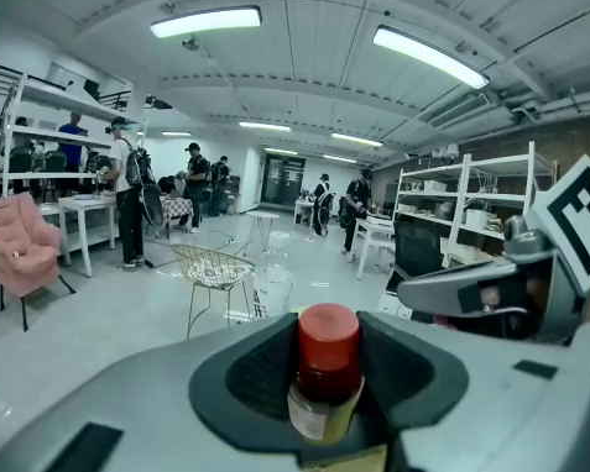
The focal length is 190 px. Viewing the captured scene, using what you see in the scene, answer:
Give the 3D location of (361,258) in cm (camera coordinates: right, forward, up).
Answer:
(91.2, 245.7, -32.6)

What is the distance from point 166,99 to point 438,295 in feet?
16.329

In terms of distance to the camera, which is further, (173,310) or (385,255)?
(385,255)

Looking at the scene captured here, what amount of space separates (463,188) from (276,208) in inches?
181.22

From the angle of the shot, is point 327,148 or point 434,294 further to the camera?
point 327,148

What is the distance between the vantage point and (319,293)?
211.8 cm

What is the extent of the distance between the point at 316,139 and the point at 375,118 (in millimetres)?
1839

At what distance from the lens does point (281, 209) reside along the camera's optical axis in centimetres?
548.7

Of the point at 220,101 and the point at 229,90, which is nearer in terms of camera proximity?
the point at 229,90

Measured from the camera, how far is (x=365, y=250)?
2.404 metres

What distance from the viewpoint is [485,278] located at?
93 millimetres

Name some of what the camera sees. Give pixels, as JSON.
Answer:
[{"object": "red cap", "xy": [328, 335]}]

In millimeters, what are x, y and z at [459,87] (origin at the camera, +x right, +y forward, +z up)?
(2139, 1455, 1995)

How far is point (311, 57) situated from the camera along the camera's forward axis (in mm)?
1874

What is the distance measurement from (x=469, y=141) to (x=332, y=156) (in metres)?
3.271

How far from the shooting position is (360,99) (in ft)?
8.206

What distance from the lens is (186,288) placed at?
185.2 centimetres

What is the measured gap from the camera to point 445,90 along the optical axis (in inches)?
65.73
